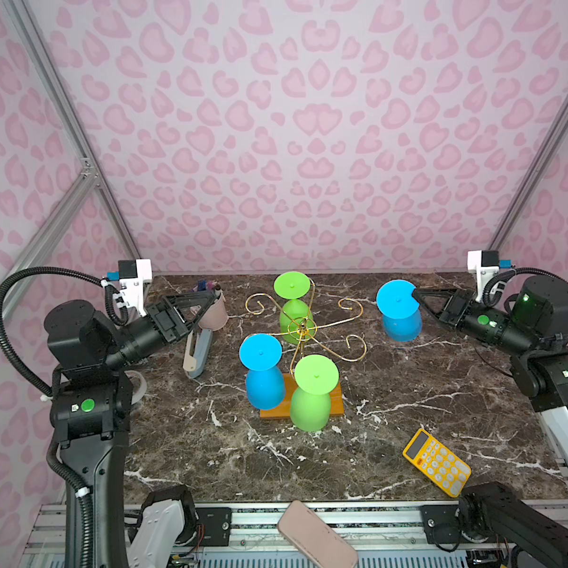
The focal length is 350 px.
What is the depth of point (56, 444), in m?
0.411
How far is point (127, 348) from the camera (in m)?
0.494
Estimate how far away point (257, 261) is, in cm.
123.4
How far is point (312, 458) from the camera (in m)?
0.842
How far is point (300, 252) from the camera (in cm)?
119.7
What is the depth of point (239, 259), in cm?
122.5
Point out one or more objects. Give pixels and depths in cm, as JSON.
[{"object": "gold wire glass rack", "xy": [305, 328], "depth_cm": 68.7}, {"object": "orange wooden rack base", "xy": [336, 400], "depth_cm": 91.8}]
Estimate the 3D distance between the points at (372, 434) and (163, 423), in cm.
52.9
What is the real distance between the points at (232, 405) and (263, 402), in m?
0.222
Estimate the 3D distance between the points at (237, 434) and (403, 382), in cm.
46.0
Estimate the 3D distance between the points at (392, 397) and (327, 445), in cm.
21.9
